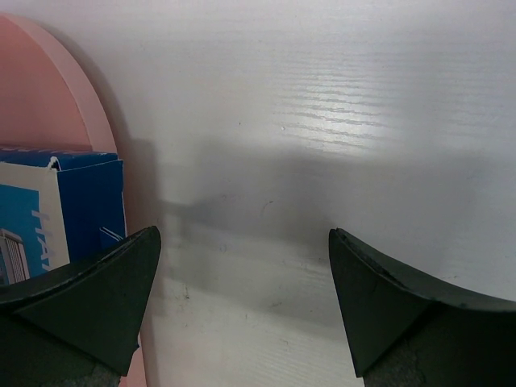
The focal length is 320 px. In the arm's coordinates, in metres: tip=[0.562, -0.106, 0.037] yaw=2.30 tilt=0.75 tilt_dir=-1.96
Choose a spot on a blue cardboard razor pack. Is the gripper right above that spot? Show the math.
Blue cardboard razor pack: pixel (61, 203)
Spot straight below the gripper: (258, 223)
Error right in the image ~ -0.060 m
Error up in the image ~ 0.018 m
Image right, in the arm's axes = (cos(yaw), sin(yaw)) = (cos(2.30), sin(2.30)) = (-0.666, 0.746)
Image up, in the arm's axes = (-sin(yaw), cos(yaw)) = (-0.746, -0.666)
Move = error right * image right + error up * image up = -0.060 * (-0.666, 0.746) + 0.018 * (-0.746, -0.666) = (0.027, -0.057) m
Goal = tip + move = (0.562, -0.106) + (0.027, -0.057) = (0.589, -0.163) m
Distance to move = sqrt(0.027**2 + (-0.057)**2) = 0.063 m
Lined up (within 0.02 m)? 0.063 >= 0.02, so no
